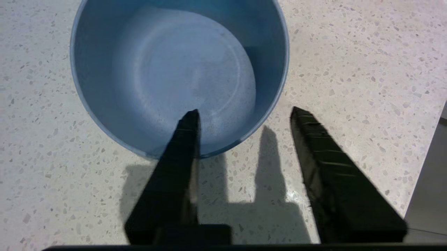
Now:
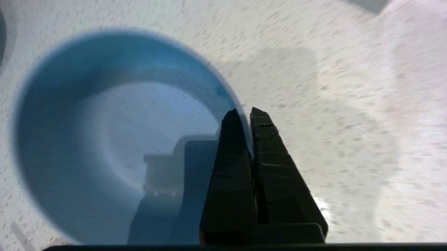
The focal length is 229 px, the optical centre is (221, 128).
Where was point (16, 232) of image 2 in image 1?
out of view
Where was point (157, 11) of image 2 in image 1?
[27, 32]
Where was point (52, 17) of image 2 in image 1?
out of view
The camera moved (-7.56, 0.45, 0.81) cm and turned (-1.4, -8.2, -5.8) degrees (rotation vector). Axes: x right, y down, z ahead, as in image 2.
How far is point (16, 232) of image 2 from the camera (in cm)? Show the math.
In image 1: out of view, so can't triangulate
Depth by eye ≈ 17.8 cm
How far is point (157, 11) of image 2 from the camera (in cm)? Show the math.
In image 1: (27, 32)
Lens distortion: small
Without the rotation = (27, 32) rotated by (1.4, 8.2, 5.8) degrees = (85, 19)
Shift in x = 85 − 157 = -72 px
Pixels from centre = 85 − 221 = -136 px
Depth = (focal length × move right − pixels from centre × move ahead) ÷ shift = (229 × (-7.56) − (-136) × 0.81) ÷ (-72) = (-1731.24 − (-110.16)) ÷ (-72) = -1621.08 ÷ (-72) = 22.5 cm
